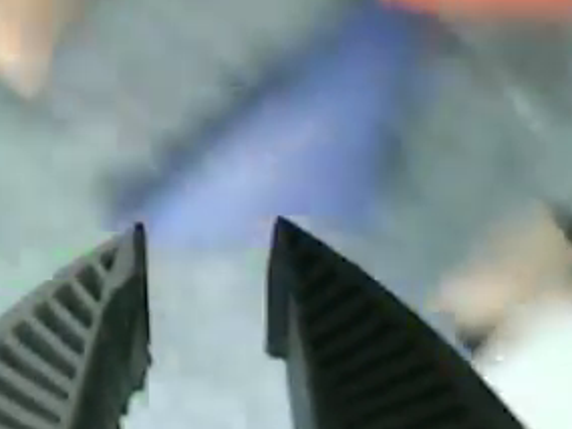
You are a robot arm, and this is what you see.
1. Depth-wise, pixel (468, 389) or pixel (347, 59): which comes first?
pixel (468, 389)
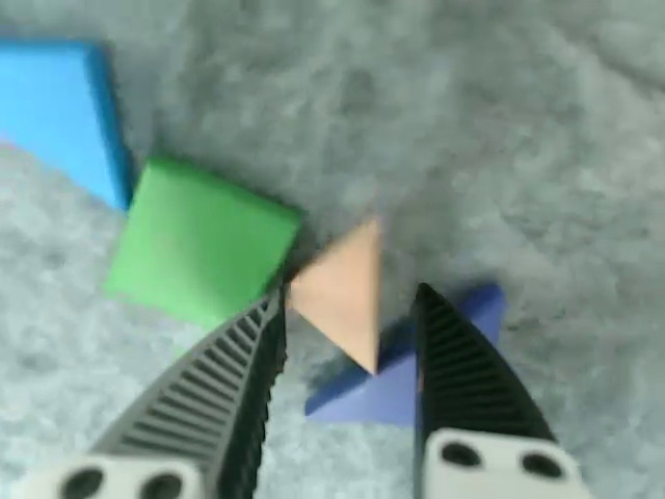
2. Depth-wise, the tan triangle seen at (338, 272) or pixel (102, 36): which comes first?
pixel (102, 36)
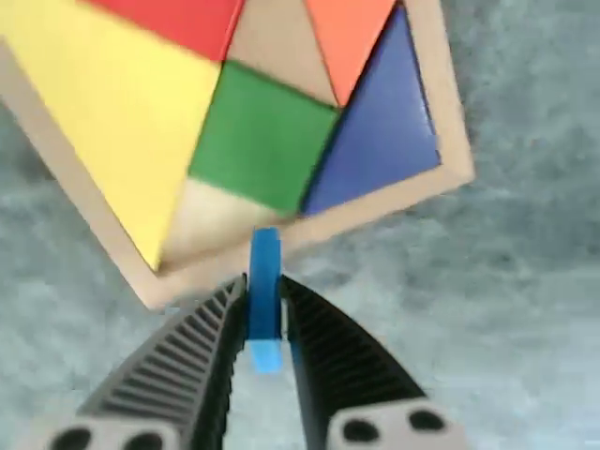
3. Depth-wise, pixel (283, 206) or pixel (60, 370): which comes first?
pixel (283, 206)
